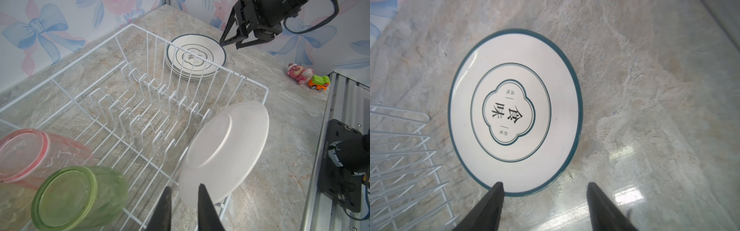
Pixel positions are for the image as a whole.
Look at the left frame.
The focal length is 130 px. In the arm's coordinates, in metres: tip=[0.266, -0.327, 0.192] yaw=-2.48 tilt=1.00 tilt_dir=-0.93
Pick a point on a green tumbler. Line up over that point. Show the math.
Green tumbler: at (80, 198)
Spot straight below the gripper: (178, 198)
Offset right in the image ≈ -0.112 m
Offset up in the image ≈ -0.001 m
Image right, in the arm's axes = (cos(yaw), sin(yaw)) = (cos(-2.48), sin(-2.48)) = (-0.789, -0.614)
Image up, in the arm's axes = (-sin(yaw), cos(yaw)) = (0.614, -0.789)
Move = offset right × image right + offset up × image up = -0.112 × (-0.789, -0.614) + (-0.001) × (0.614, -0.789) = (0.088, 0.070) m
New position = tip + move = (0.266, -0.327) + (0.088, 0.070) = (0.354, -0.257) m
Distance to move = √(0.088² + 0.070²) = 0.112 m
Lined up to begin with (within 0.02 m)? 0.112 ≥ 0.02, so no
